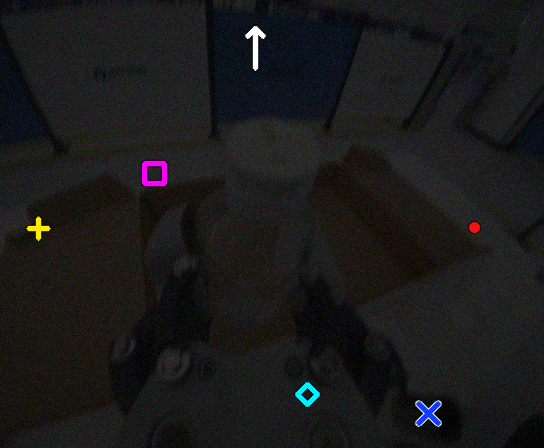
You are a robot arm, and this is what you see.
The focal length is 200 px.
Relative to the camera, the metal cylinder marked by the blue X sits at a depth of 20.6 centimeters.
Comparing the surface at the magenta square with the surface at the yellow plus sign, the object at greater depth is the surface at the magenta square.
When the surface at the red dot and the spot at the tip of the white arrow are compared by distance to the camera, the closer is the surface at the red dot.
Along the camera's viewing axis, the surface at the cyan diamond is 5.3 centimeters out.
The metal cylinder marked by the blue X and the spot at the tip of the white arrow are 240.1 centimeters apart.
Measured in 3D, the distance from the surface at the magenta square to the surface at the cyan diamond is 198.6 centimeters.
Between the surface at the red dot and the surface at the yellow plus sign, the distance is 101.8 centimeters.
